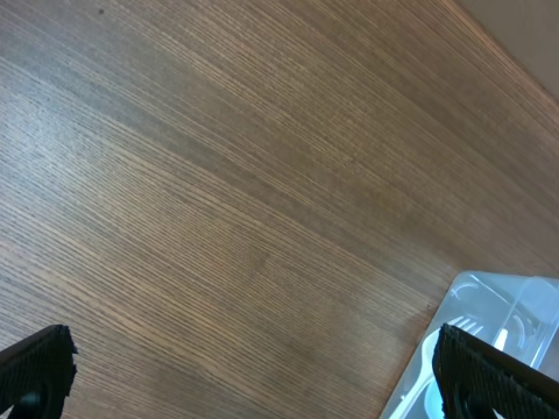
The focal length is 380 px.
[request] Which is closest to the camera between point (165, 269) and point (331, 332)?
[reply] Point (165, 269)
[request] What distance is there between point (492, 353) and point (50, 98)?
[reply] 27.2 centimetres
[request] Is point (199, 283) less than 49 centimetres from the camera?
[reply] Yes
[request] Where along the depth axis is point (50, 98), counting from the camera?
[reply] 23.9 centimetres
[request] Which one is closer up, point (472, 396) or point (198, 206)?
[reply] Point (472, 396)
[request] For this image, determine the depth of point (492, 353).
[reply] 7.8 centimetres
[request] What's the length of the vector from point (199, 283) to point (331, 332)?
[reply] 11.3 centimetres
